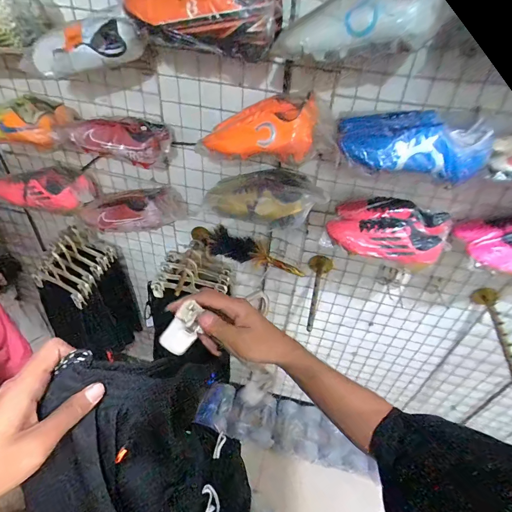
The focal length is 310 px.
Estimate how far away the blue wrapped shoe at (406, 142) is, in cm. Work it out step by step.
Opposite edges: (337, 142), (492, 147)
True size across the view ≈ 30.3 cm
Size in the image = √((492 - 337)² + (147 - 142)²) = 155 px
Depth = focal length · true size / size in the image = 310 · 30.3 / 155 = 60.6 cm
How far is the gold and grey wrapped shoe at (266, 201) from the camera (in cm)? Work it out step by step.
Opposite edges: (220, 180), (326, 202)
True size across the view ≈ 26.8 cm
Size in the image = √((326 - 220)² + (202 - 180)²) = 108 px
Depth = focal length · true size / size in the image = 310 · 26.8 / 108 = 76.9 cm
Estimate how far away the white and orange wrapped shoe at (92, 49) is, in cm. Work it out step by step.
Opposite edges: (20, 63), (147, 36)
True size across the view ≈ 26.9 cm
Size in the image = √((147 - 20)² + (63 - 36)²) = 130 px
Depth = focal length · true size / size in the image = 310 · 26.9 / 130 = 64.1 cm
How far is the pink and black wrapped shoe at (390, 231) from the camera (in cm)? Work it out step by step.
Opposite edges: (327, 222), (445, 246)
True size across the view ≈ 28.2 cm
Size in the image = √((445 - 327)² + (246 - 222)²) = 120 px
Depth = focal length · true size / size in the image = 310 · 28.2 / 120 = 72.8 cm
